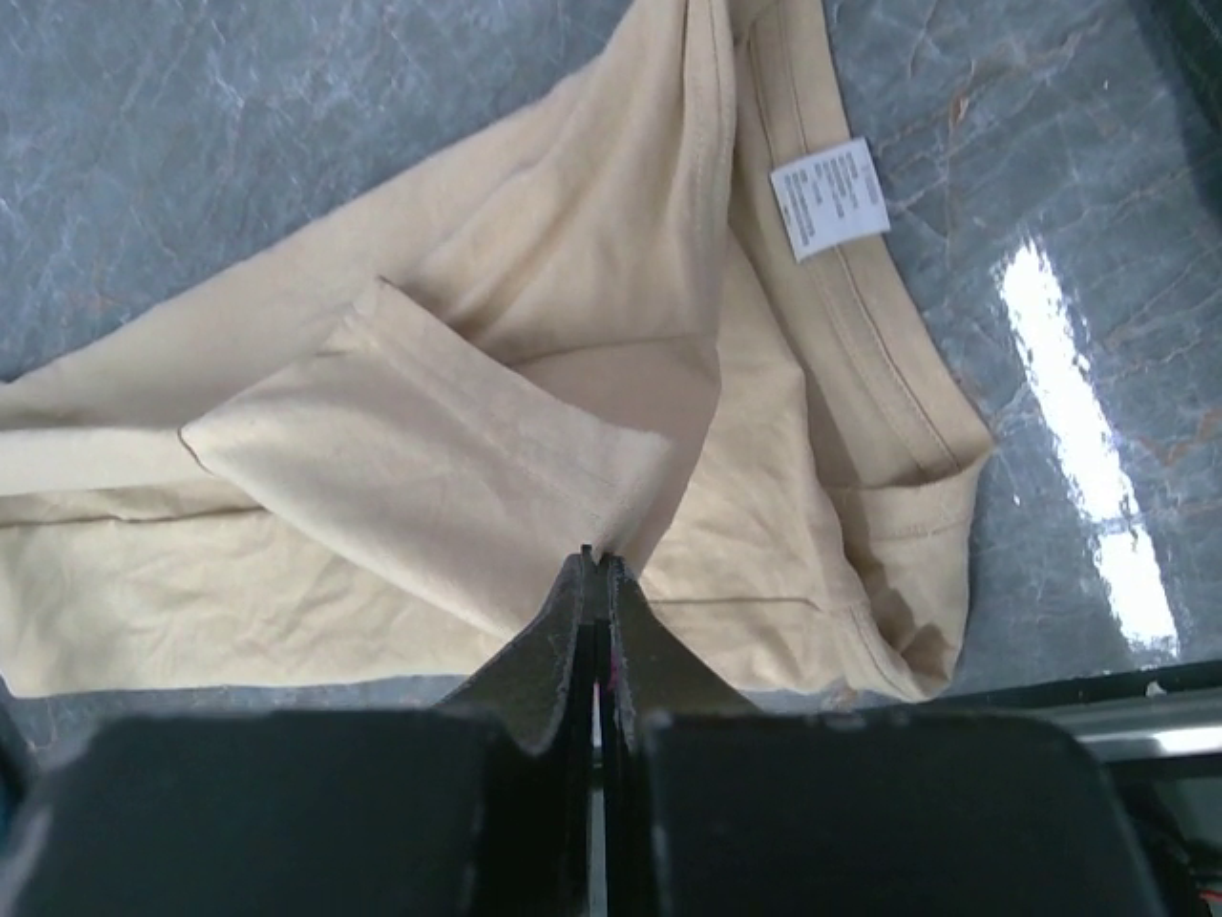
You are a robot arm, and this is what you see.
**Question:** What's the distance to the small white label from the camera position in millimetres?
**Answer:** About 230 mm.

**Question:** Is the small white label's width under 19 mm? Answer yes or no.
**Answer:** No.

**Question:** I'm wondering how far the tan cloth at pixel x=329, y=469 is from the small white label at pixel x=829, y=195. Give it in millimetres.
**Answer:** About 187 mm.

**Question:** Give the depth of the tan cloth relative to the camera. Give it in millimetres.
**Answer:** About 256 mm.

